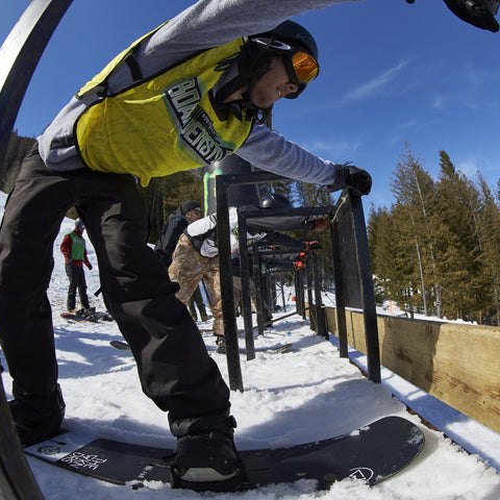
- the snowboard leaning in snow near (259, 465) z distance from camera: 1.32 metres
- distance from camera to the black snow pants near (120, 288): 1.31 metres
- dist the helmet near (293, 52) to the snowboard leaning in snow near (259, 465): 1.44 metres
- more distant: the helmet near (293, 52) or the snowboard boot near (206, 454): the helmet
